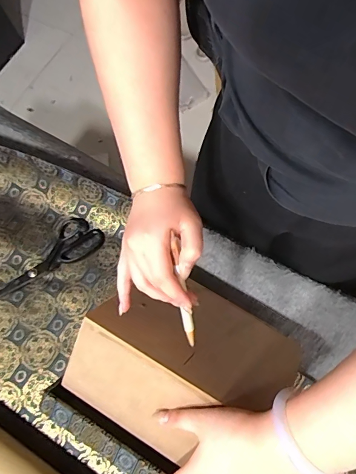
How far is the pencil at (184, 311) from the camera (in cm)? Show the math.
Opposite edges: (173, 233), (192, 347)
True size across the line of sight ≈ 12.9 cm
Apparent size = √((192 − 173)² + (347 − 233)²) = 116 px
Focal length ≈ 370 px
Depth = focal length × true size ÷ apparent size = 370 × 12.9 ÷ 116 = 41.1 cm
